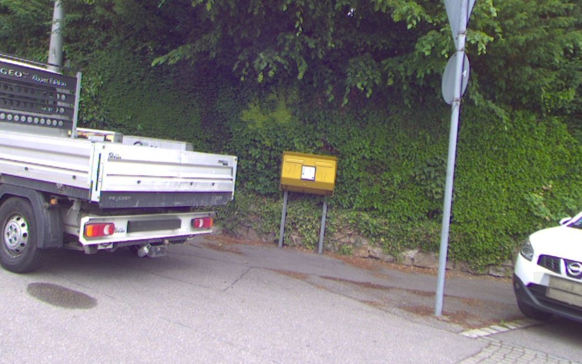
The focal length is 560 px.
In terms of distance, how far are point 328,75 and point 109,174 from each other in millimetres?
4773

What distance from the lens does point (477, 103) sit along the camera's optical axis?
8509 mm

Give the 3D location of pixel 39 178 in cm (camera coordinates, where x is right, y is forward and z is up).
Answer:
(-236, 509, 3)

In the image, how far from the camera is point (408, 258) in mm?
9258

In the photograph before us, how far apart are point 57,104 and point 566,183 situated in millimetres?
8027

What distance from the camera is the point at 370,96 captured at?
7999 mm

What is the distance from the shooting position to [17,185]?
5.34 meters

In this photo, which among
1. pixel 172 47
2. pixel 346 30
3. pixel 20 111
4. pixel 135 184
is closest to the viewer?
pixel 135 184

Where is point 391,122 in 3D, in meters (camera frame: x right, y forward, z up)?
(1.59, 8.99, 0.91)

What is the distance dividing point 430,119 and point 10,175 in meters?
6.26

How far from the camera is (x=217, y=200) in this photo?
628 cm

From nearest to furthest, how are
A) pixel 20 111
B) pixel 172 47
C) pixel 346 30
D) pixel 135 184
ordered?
pixel 135 184 < pixel 20 111 < pixel 346 30 < pixel 172 47

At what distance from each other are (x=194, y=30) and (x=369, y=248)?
4.35 m

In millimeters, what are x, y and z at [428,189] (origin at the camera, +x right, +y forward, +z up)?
(2156, 9001, -101)

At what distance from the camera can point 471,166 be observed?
9.05m

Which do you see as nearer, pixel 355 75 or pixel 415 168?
pixel 355 75

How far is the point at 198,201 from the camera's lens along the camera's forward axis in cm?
603

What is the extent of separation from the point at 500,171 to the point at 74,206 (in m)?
6.63

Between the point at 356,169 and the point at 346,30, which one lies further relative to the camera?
the point at 356,169

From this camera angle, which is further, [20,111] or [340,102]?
[340,102]

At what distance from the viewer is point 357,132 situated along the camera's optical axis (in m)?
8.97

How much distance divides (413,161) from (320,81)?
190 centimetres

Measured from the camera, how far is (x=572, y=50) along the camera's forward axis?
345 inches
